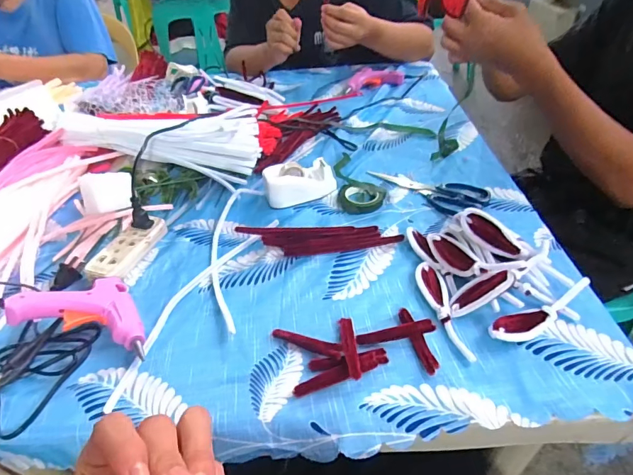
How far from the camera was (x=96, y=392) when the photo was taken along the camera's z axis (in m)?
0.364

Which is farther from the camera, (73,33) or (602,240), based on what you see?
(73,33)

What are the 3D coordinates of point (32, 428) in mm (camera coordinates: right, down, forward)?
(-244, 164, 343)

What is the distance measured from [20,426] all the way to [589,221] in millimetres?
890

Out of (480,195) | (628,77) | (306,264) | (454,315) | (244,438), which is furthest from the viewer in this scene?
(628,77)

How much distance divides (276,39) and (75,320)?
2.154 feet

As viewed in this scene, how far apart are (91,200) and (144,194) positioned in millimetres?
96

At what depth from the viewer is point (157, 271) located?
1.582 ft

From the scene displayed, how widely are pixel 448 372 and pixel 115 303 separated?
1.088 ft

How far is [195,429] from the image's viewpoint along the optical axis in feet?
0.733

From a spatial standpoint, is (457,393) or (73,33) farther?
(73,33)

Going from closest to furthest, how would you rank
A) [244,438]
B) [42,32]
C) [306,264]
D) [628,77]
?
[244,438]
[306,264]
[628,77]
[42,32]

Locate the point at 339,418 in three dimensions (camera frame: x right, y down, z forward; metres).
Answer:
(0.020, 0.151, 0.333)

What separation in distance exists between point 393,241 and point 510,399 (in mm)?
221

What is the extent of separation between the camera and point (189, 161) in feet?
1.971

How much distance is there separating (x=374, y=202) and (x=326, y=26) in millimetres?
436

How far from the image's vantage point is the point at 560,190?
799mm

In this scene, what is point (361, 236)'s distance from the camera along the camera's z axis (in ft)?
1.650

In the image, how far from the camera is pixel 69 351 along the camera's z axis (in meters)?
0.394

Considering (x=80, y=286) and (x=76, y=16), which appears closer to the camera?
(x=80, y=286)

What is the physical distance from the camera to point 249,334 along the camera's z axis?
0.403m

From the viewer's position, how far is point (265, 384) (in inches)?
14.15

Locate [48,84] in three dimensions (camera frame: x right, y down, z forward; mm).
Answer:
(-640, -366, 951)
